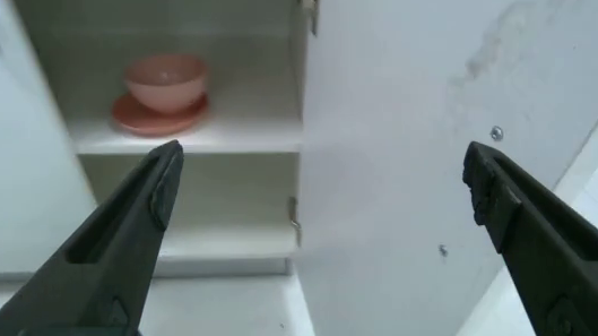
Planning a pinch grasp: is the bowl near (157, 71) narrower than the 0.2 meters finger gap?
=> yes
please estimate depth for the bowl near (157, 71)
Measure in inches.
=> Approximately 26.0 inches.
